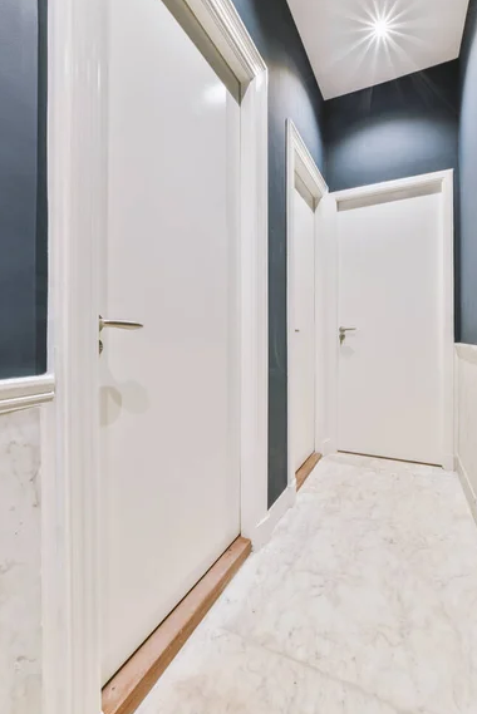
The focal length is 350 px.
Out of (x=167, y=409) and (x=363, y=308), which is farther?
(x=363, y=308)

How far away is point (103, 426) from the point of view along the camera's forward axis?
0.83 meters

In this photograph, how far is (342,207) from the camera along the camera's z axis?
268cm

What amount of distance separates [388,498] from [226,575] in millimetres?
1110

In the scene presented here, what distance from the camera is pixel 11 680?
23.1 inches

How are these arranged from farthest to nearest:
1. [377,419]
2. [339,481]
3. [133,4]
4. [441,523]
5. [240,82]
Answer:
[377,419] → [339,481] → [441,523] → [240,82] → [133,4]

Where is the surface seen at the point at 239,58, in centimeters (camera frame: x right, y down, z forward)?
(0, -112, 131)

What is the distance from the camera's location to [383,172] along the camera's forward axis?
98.1 inches

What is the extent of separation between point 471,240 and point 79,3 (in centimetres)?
205

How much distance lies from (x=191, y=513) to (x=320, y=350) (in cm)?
173

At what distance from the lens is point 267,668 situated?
3.12ft

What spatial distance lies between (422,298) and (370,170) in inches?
39.0

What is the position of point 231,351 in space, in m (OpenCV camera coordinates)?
(-0.03, -0.02, 1.40)

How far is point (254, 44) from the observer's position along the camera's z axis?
1381mm

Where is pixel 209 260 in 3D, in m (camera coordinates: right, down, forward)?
(-0.10, -0.34, 1.24)

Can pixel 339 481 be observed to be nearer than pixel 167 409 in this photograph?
No

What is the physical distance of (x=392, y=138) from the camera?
2458mm

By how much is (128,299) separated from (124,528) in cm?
58

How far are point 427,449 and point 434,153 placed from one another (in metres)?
2.01

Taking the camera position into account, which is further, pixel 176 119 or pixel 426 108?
pixel 426 108

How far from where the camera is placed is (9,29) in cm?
55

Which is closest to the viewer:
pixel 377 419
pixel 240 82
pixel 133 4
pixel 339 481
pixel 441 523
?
pixel 133 4

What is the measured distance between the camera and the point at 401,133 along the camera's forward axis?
243 cm
